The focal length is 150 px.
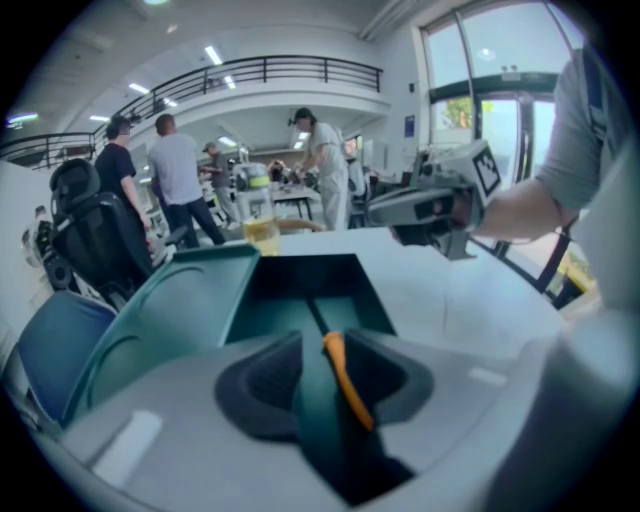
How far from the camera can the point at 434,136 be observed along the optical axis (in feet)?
6.48

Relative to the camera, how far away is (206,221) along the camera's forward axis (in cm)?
127.2

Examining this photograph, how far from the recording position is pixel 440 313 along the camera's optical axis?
0.557ft

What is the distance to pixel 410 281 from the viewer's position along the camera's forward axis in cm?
23.3

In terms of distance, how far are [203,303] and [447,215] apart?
29.0 centimetres

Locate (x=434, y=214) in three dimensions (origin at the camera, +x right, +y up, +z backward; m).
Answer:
(0.140, 0.052, -0.158)

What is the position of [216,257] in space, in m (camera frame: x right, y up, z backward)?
(-0.138, -0.002, -0.174)

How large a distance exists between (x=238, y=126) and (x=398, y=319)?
526.7 centimetres

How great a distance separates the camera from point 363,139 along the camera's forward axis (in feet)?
12.49

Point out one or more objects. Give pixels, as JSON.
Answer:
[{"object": "container", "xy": [240, 300]}, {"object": "screwdriver", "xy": [345, 384]}]

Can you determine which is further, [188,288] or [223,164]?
[223,164]

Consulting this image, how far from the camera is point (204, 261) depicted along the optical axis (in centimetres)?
16.9

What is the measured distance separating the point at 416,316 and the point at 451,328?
0.05 meters

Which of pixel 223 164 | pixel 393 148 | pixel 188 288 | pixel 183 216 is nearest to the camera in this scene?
pixel 188 288

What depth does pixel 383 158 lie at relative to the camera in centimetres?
305.7

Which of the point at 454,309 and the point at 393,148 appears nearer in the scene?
the point at 454,309

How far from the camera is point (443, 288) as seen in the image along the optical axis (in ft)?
0.69

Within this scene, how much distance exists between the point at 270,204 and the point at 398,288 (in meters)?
0.26
